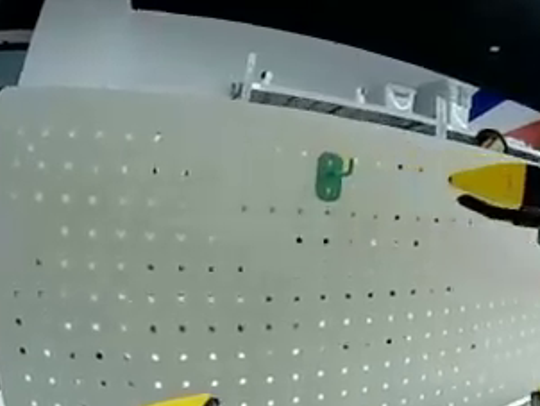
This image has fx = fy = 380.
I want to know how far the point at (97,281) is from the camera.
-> 1 ft
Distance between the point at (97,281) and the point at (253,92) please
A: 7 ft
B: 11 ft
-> A
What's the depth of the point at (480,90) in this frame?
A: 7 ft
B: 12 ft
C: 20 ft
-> B
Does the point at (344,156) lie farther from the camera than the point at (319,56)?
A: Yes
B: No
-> B
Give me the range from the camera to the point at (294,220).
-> 1 ft
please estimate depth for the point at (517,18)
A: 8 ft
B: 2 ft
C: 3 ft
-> A
